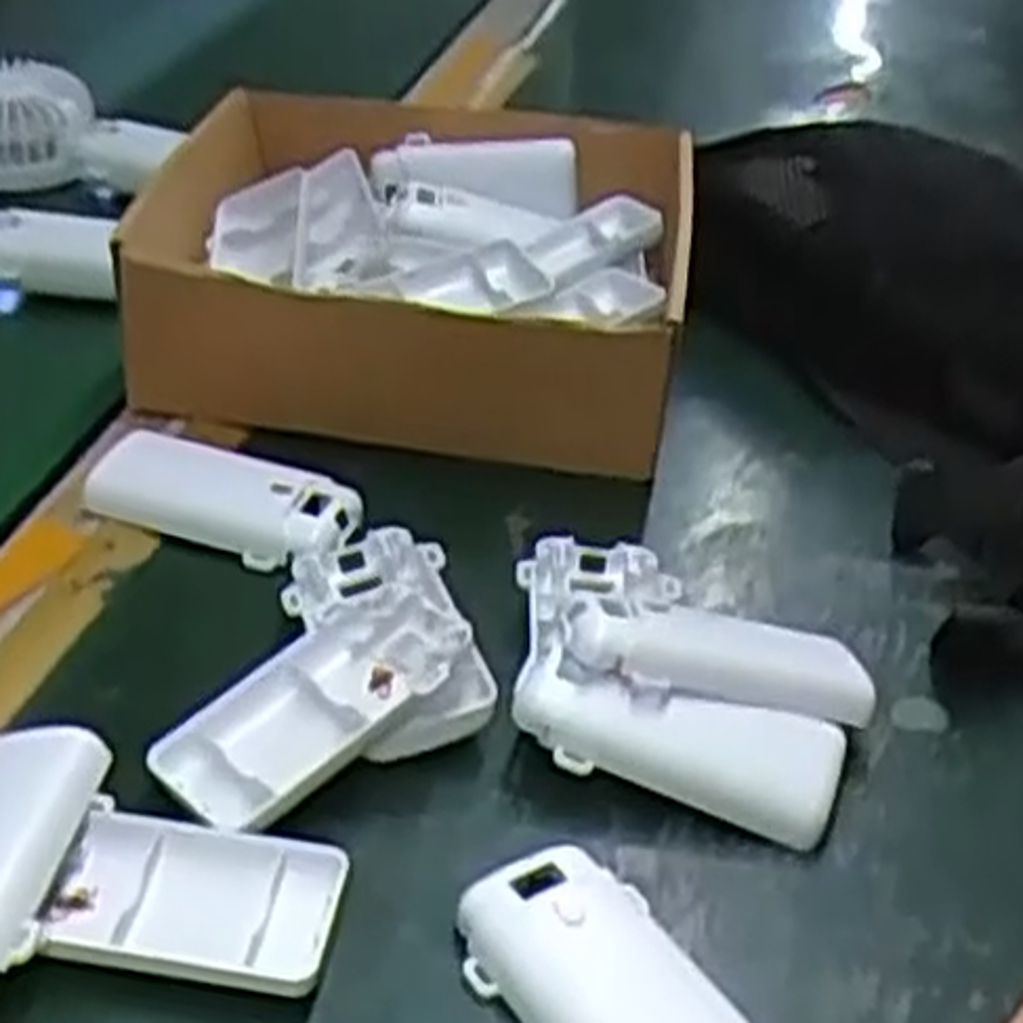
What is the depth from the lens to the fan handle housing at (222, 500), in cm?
54.4
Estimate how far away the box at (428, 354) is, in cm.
64.5
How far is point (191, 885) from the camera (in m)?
0.39
